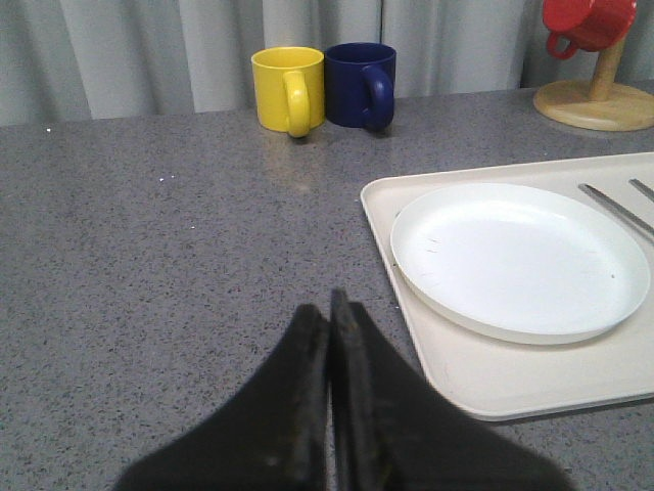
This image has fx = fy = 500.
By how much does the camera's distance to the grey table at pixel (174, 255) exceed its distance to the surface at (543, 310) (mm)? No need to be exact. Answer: 70mm
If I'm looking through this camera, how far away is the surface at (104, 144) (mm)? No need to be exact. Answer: 607mm
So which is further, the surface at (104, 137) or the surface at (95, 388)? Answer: the surface at (104, 137)
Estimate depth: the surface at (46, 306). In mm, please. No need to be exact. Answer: 377mm
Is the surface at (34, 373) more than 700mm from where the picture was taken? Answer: no
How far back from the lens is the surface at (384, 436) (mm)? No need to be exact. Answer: 65mm
